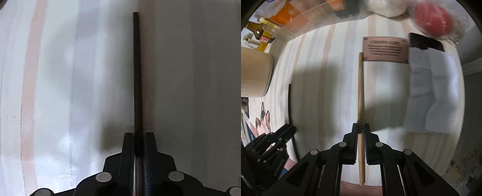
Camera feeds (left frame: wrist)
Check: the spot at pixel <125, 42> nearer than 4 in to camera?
No
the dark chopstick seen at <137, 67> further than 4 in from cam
Yes
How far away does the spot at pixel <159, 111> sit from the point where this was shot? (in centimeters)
~13.8 cm
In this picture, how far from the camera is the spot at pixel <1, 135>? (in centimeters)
~14.0 cm
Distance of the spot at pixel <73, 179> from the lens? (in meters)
~0.137 m
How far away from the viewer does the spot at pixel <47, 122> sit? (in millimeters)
~140 mm
